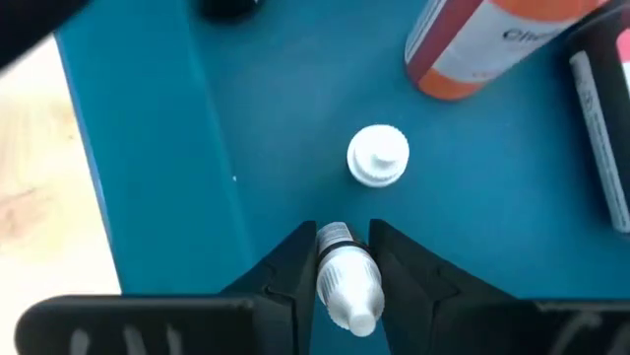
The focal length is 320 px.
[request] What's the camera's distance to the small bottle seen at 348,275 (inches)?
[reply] 3.2 inches
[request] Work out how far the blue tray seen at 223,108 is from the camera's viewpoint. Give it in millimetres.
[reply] 130 millimetres
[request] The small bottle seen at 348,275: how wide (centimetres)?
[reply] 1.7 centimetres
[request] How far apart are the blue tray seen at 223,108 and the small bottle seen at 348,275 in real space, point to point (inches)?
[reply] 3.4 inches
